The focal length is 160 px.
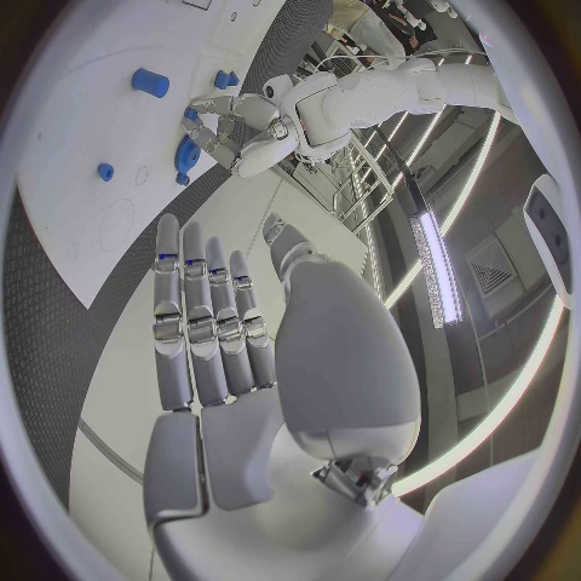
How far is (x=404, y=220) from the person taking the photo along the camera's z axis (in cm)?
208.9

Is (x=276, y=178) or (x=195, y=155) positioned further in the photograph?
(x=276, y=178)

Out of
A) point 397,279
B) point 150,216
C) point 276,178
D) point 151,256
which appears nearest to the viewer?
point 150,216

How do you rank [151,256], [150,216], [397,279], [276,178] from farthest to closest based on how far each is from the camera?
[397,279] → [276,178] → [151,256] → [150,216]

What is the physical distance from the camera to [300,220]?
1.28 meters

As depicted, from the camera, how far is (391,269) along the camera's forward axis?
2.09 meters

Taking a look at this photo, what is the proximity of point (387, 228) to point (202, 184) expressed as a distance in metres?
2.91

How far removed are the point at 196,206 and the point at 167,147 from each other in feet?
0.85

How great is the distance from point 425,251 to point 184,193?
2.511 feet

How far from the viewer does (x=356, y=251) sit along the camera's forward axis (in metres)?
1.34

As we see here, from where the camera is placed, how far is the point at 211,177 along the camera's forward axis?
1.303ft

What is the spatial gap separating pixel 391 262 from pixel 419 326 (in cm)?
90.7

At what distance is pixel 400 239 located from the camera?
2092 millimetres

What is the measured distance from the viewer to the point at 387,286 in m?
2.06

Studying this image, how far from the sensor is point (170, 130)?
0.15 metres

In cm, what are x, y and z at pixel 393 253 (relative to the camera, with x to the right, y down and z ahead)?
(166.0, -44.2, 212.7)

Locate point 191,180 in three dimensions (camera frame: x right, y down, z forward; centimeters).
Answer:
(-20.7, -19.5, 29.8)

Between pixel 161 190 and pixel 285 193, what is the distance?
1.23 meters

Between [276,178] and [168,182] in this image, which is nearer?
[168,182]

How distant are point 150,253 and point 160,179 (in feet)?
0.45

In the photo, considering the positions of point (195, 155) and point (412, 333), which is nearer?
point (195, 155)

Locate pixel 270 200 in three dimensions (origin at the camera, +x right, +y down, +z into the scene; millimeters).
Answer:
(-123, -622, 1330)

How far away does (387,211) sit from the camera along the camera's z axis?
8.213ft
